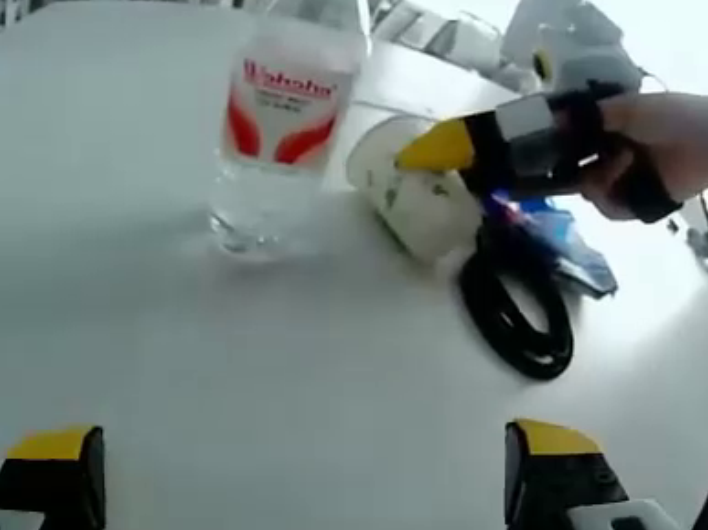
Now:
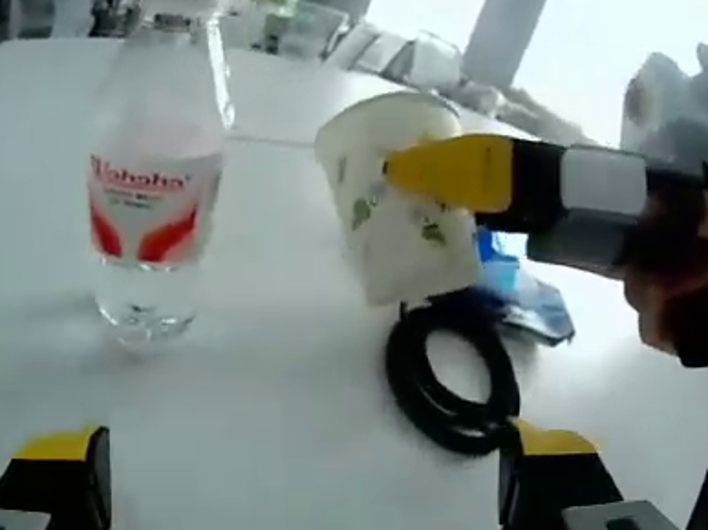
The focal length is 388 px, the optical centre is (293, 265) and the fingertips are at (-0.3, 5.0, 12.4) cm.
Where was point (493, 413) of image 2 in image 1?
[557, 346]
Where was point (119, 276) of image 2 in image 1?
[248, 180]
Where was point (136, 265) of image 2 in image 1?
[270, 168]
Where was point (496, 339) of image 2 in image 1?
[553, 285]
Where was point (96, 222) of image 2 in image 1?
[235, 125]
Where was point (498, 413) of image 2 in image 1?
[560, 348]
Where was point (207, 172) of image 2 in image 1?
[346, 88]
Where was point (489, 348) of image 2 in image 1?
[547, 292]
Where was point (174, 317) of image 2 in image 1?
[283, 231]
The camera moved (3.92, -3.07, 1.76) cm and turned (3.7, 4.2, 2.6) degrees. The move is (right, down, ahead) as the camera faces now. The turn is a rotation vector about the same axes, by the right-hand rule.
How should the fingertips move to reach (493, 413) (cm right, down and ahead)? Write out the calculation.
Match in image 1: (557, 346)
Lens distortion: too large to triangulate
Estimated depth ≈ 20.6 cm
Right of the camera ≈ 12.4 cm
Down from the camera ≈ 9.3 cm
From the fingertips = (right, down, depth) - fingertips = (12.4, 9.3, 20.6) - (-0.3, 5.0, 12.4) = (12.7, 4.3, 8.2) cm
Would the fingertips close on that exact spot? no
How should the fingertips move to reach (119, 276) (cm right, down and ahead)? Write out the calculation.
Match in image 1: (248, 180)
Lens distortion: too large to triangulate
Estimated depth ≈ 15.3 cm
Right of the camera ≈ -7.4 cm
Down from the camera ≈ 0.5 cm
From the fingertips = (right, down, depth) - fingertips = (-7.4, 0.5, 15.3) - (-0.3, 5.0, 12.4) = (-7.1, -4.5, 2.9) cm
Would the fingertips close on that exact spot? no
